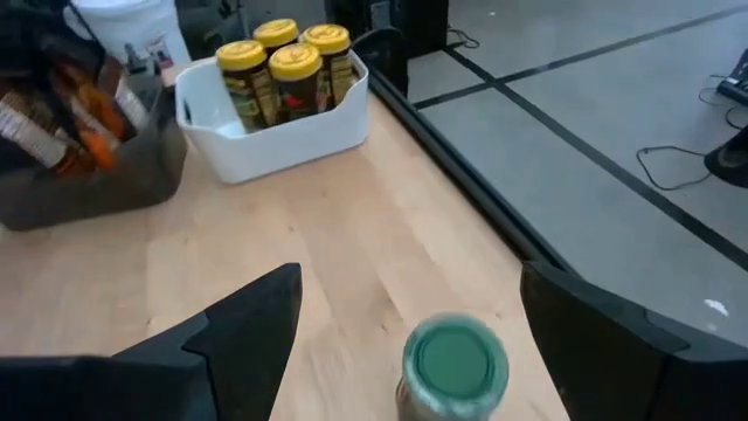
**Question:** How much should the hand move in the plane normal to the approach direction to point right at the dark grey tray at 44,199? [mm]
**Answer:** 333 millimetres left; 61 millimetres down

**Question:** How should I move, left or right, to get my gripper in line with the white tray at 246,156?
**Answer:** Left

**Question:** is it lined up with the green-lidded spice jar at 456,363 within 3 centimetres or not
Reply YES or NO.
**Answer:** NO

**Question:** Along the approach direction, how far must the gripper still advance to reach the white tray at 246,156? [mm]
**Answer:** Approximately 289 millimetres

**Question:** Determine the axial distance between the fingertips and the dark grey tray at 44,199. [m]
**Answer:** Approximately 0.250 metres

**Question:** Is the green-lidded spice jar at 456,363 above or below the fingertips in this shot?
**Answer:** Below

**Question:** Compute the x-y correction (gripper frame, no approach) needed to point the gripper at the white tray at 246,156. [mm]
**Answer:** 145 millimetres left; 27 millimetres down

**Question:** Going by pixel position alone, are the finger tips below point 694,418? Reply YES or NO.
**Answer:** NO

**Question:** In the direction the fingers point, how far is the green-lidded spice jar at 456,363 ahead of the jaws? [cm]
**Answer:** Approximately 3.1 centimetres

